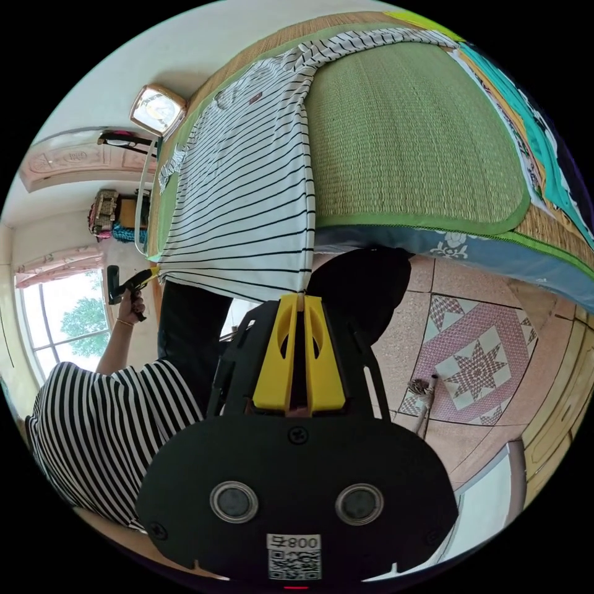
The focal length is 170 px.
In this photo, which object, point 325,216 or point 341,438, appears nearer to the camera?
point 341,438

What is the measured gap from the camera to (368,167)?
16.4 cm

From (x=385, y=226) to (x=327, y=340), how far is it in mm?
171

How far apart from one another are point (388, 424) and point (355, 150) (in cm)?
27.0

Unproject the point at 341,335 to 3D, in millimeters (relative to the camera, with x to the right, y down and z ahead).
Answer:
(23, 17, 85)

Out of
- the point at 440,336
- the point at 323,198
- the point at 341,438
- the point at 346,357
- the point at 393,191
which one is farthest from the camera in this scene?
the point at 440,336

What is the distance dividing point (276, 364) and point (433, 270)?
76.5 cm

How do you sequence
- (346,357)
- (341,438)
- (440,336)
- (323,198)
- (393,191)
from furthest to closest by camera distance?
(440,336) → (323,198) → (393,191) → (346,357) → (341,438)

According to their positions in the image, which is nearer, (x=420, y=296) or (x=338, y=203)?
(x=338, y=203)

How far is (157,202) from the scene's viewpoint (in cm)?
72.2

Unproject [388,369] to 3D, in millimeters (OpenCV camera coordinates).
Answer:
(452, 328, 741)

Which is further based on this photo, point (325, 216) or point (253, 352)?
point (325, 216)

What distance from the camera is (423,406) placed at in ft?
2.005

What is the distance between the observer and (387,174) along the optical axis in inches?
6.08

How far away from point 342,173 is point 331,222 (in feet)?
0.226

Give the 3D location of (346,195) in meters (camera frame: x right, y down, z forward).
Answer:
(0.063, -0.130, 0.186)

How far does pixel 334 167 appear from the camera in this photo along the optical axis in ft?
0.614

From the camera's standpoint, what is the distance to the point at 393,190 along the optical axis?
0.156 meters

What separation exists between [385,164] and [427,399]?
91.4 cm

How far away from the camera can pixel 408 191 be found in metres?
0.148

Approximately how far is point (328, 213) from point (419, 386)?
868 mm

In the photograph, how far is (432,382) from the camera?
0.600 metres

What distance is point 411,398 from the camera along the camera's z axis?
67.6 centimetres
